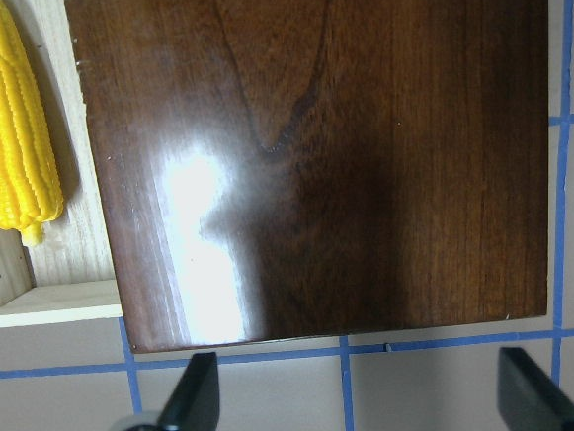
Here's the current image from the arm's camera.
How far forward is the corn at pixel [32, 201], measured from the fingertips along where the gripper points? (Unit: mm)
235 millimeters
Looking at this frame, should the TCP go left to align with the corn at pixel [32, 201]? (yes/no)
yes
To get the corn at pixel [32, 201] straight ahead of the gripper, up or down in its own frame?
up
